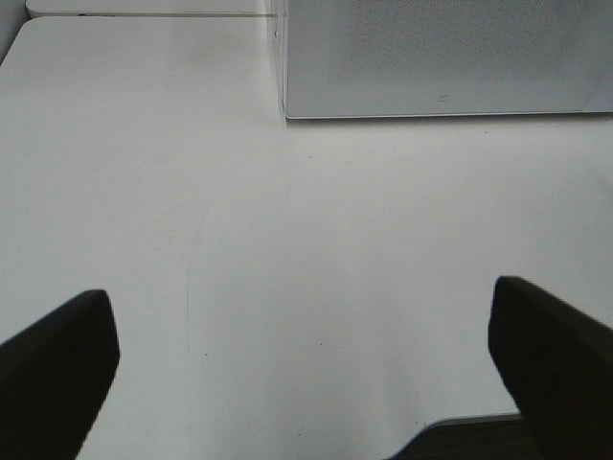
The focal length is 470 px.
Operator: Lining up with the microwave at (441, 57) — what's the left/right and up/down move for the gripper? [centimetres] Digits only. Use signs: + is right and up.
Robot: [14.8, 4.4]
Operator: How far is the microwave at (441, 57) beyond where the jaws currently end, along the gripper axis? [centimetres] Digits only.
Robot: 41.5
